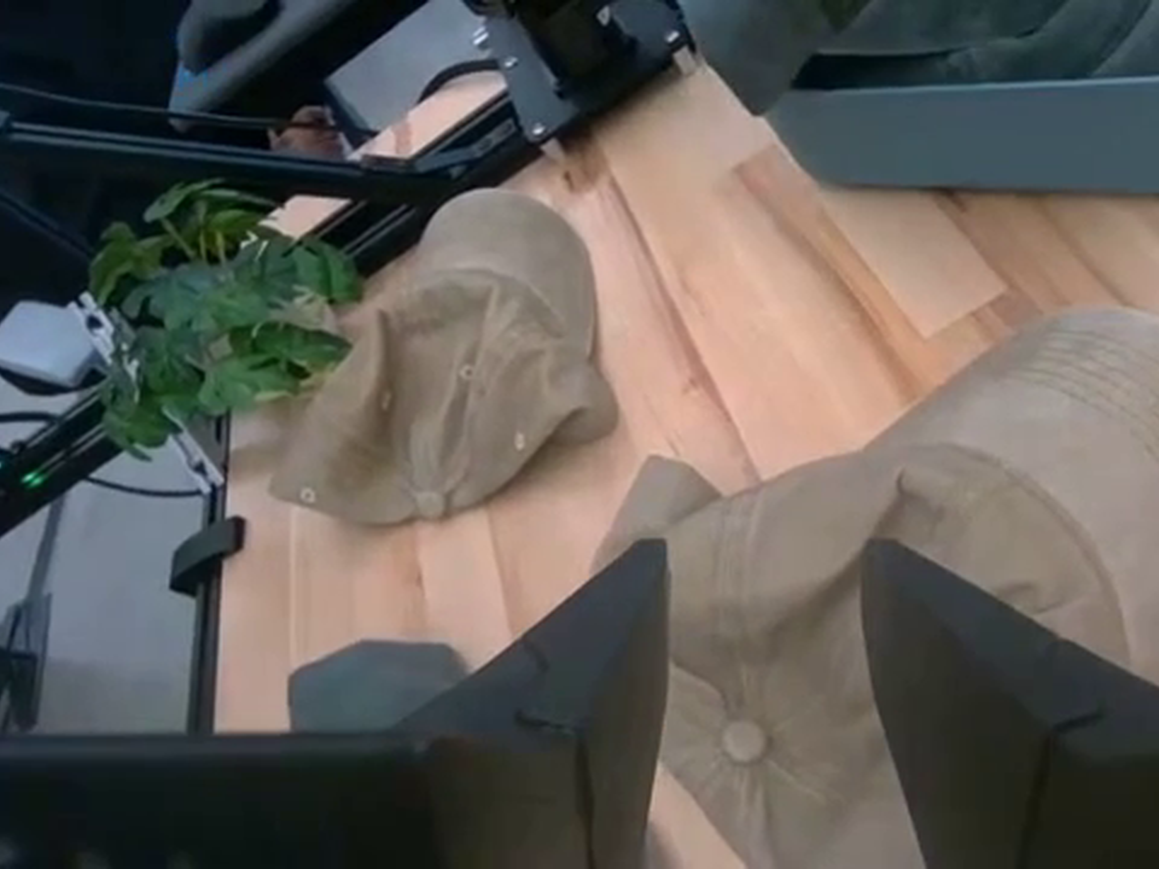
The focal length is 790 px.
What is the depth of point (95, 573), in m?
2.028
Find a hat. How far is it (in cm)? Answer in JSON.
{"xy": [467, 382], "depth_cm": 40.5}
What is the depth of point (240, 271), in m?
0.476
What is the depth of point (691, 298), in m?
0.421
